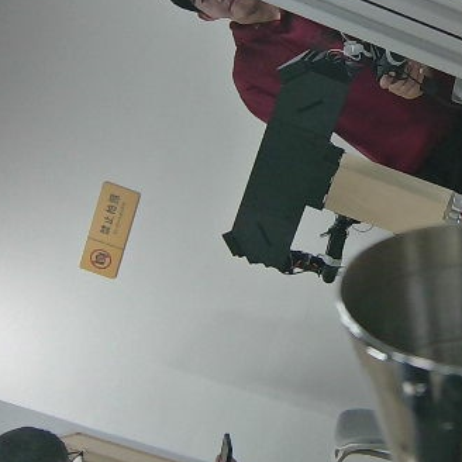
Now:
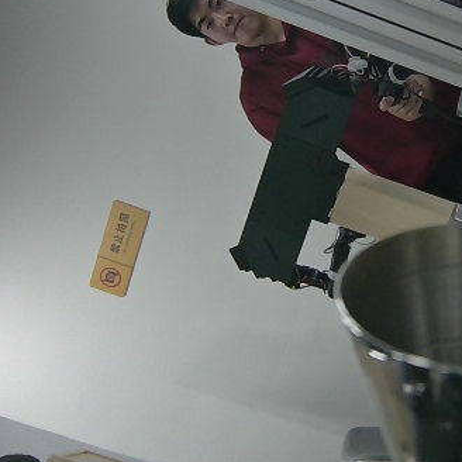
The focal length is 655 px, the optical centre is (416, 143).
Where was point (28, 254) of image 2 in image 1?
[18, 234]
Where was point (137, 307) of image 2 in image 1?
[128, 289]
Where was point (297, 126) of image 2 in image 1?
[293, 111]
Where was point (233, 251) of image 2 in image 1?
[226, 236]
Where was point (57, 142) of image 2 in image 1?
[47, 122]
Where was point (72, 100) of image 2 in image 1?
[62, 80]
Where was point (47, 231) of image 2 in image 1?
[37, 211]
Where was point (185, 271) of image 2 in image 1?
[176, 252]
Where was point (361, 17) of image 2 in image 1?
[364, 6]
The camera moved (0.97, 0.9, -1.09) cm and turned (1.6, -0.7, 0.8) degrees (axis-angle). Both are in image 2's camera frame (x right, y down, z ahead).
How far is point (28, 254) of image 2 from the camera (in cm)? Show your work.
Match in image 1: (18, 234)
Lens distortion: small
With the camera's turn undone = (18, 234) rotated by (-1.6, 0.7, -0.8) degrees = (29, 257)
Shift in y = 257 - 254 = 3 px, too small to triangulate
Estimated depth ~ 261.3 cm
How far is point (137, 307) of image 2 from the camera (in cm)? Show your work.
Match in image 1: (128, 289)
Lens distortion: small
With the camera's turn undone = (128, 289) rotated by (-1.6, 0.7, -0.8) degrees = (138, 311)
Shift in y = 311 - 307 = 4 px, too small to triangulate
Estimated depth ~ 266.9 cm
